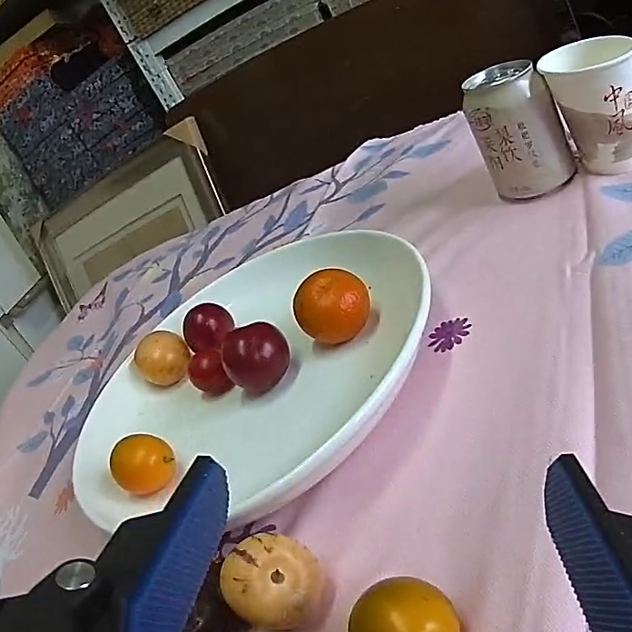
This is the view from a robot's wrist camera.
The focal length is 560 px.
For someone facing the camera, would it be right to tell them the small orange @ column 331, row 301 is on their right compared to the paper cup?
Answer: yes
Keeping the small orange @ column 331, row 301 visible while masking the paper cup, from which side of the image should a card slide in: right or left?
Answer: right
